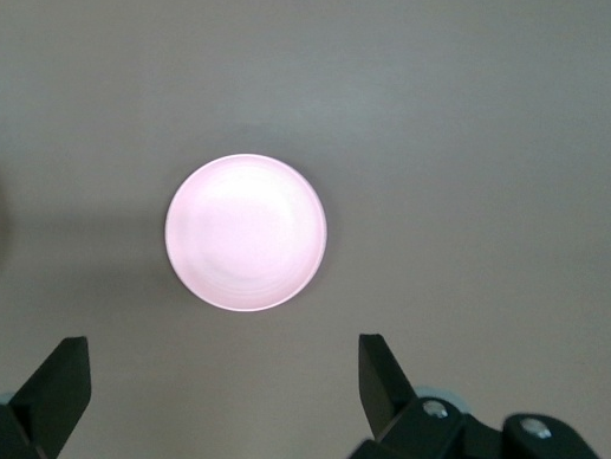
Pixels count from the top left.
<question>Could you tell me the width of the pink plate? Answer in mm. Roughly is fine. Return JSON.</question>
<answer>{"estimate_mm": 197}</answer>
